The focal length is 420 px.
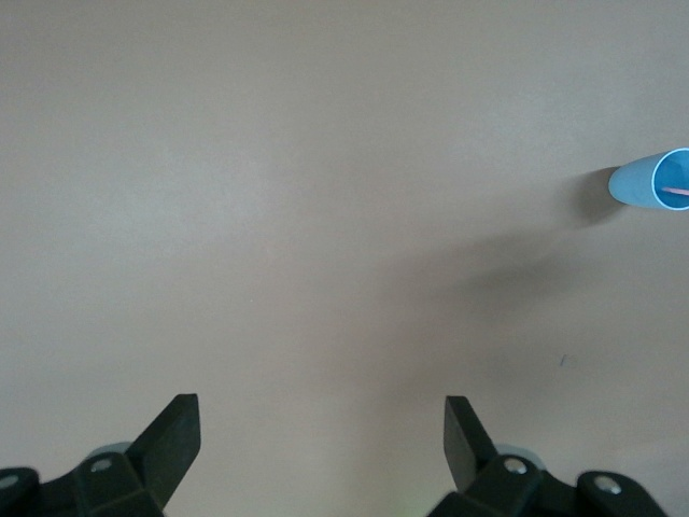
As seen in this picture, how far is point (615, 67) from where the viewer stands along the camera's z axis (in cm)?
60.0

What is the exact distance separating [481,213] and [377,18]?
12.36 inches

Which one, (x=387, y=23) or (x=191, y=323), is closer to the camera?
(x=387, y=23)

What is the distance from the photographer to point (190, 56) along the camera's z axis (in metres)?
0.574

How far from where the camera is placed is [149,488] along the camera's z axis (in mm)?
117

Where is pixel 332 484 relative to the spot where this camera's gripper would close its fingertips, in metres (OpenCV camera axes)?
(-0.015, 0.298, 0.513)

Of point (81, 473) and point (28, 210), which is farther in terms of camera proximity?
point (28, 210)

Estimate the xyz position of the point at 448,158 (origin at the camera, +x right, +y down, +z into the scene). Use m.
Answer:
(0.147, -0.153, 0.610)

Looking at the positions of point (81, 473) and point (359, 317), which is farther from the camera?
point (359, 317)

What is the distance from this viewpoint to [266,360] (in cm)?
64.3

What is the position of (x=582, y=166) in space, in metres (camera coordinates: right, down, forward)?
(0.351, -0.145, 0.619)

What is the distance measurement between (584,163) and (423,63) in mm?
281

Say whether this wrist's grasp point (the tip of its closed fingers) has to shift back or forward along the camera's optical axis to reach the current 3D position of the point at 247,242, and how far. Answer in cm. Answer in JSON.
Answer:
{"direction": "forward", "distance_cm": 45.0}

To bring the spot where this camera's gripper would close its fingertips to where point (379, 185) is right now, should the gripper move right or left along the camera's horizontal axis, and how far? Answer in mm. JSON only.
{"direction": "right", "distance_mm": 57}

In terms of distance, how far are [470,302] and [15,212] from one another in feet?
2.240

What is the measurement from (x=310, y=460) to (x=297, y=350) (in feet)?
0.612

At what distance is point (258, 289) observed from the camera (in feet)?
2.053

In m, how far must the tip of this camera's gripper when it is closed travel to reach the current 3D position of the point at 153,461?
0.065

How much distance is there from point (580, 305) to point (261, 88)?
58.2 centimetres

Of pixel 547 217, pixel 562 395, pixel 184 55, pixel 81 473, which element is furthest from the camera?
pixel 562 395

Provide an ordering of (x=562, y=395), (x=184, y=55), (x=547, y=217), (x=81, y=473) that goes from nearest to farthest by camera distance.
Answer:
(x=81, y=473) < (x=184, y=55) < (x=547, y=217) < (x=562, y=395)

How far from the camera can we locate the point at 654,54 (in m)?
0.599

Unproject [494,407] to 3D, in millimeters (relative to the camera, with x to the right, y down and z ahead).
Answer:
(236, 233, 669)

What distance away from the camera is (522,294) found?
0.644 meters

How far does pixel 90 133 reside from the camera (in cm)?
58.4

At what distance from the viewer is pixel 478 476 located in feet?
0.351

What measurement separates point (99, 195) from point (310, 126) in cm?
32.0
